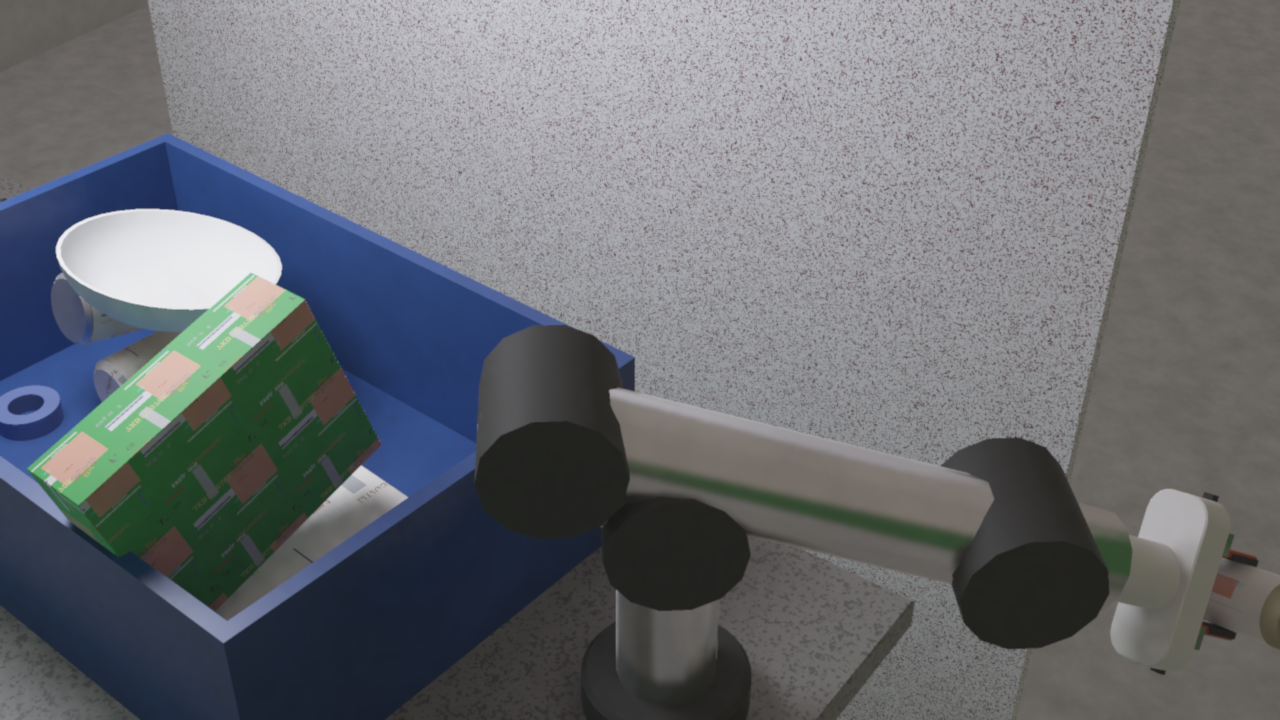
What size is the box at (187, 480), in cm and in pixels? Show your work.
Real size ≈ 20.3 cm
Edge pixels: (109, 550), (333, 353)
Size in the image = √((333 − 109)² + (550 − 353)²) = 298 px
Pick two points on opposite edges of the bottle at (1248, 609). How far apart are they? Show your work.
Real size ≈ 4.8 cm
Edge pixels: (1241, 634), (1260, 569)
Size in the image = √((1260 − 1241)² + (634 − 569)²) = 68 px
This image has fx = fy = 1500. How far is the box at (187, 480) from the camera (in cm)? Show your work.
Depth = focal length × real size / size in the image = 1500 × 20.3 / 298 = 102.2 cm
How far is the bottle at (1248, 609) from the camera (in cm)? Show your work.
Depth = focal length × real size / size in the image = 1500 × 4.8 / 68 = 105.9 cm
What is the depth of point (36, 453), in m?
1.336
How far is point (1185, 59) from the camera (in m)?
4.313
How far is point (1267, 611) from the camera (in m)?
1.027
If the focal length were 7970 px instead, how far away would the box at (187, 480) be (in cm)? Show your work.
Depth = focal length × real size / size in the image = 7970 × 20.3 / 298 = 542.9 cm
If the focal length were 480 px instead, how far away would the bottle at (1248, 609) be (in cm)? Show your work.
Depth = focal length × real size / size in the image = 480 × 4.8 / 68 = 33.9 cm
